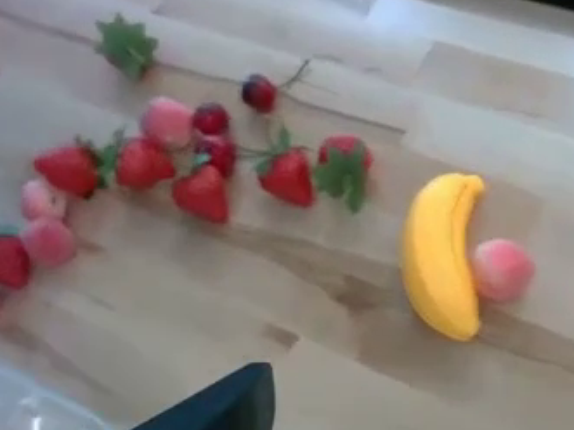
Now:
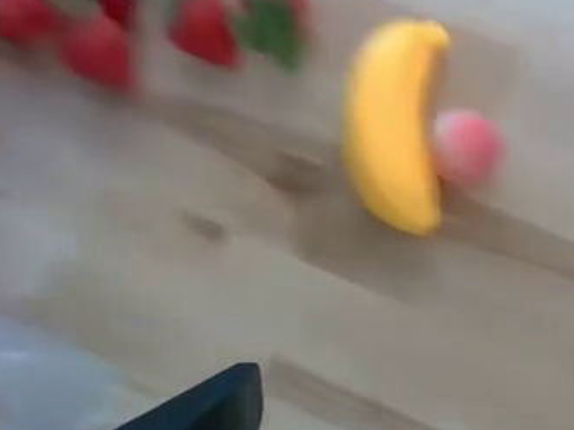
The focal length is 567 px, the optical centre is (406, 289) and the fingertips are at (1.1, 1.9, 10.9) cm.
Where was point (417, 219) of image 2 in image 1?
[461, 326]
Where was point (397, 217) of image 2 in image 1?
[445, 324]
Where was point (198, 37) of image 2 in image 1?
[284, 184]
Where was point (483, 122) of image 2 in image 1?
[516, 249]
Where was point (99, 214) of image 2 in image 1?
[187, 322]
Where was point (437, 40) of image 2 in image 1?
[477, 187]
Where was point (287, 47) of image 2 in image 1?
[354, 193]
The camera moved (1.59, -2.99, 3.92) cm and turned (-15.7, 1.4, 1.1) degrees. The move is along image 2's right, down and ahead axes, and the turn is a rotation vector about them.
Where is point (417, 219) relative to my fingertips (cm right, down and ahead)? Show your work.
Same point in image 1: (461, 326)
Lens distortion: small
Without the rotation = (461, 326) rotated by (15.7, -1.4, -1.1) degrees = (447, 168)
Parallax in y = 168 - 219 = -51 px
Pixels from centre = 168 - 289 = -121 px
Depth = (focal length * move down - pixels from centre * move ahead) / parallax = (567 * (-2.99) - (-121) * 3.92) / (-51) = (-1695.33 - (-474.32)) / (-51) = -1221.01 / (-51) = 23.9 cm
Right of the camera = (x - centre x) * depth / focal length = (417 - 406) * 23.9 / 567 = 0.5 cm
Down from the camera = (y - centre y) * depth / focal length = (219 - 289) * 23.9 / 567 = -3.0 cm
Offset = (right, down, depth) - fingertips = (0.5, -3.0, 23.9) - (1.1, 1.9, 10.9) = (-0.6, -4.9, 13.0) cm
Is that point where the fingertips would close? no
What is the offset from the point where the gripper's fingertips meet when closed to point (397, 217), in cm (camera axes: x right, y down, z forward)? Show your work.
Same point in image 1: (445, 324)
Lens distortion: small
Without the rotation = (445, 324) rotated by (15.7, -1.4, -1.1) degrees = (431, 166)
Parallax in y = 166 - 217 = -51 px
Pixels from centre = 166 - 289 = -123 px
Depth = (focal length * move down - pixels from centre * move ahead) / parallax = (567 * (-2.99) - (-123) * 3.92) / (-51) = (-1695.33 - (-482.16)) / (-51) = -1213.17 / (-51) = 23.8 cm
Right of the camera = (x - centre x) * depth / focal length = (397 - 406) * 23.8 / 567 = -0.4 cm
Down from the camera = (y - centre y) * depth / focal length = (217 - 289) * 23.8 / 567 = -3.0 cm
Offset = (right, down, depth) - fingertips = (-0.4, -3.0, 23.8) - (1.1, 1.9, 10.9) = (-1.5, -4.9, 12.9) cm
Is that point where the fingertips would close? no
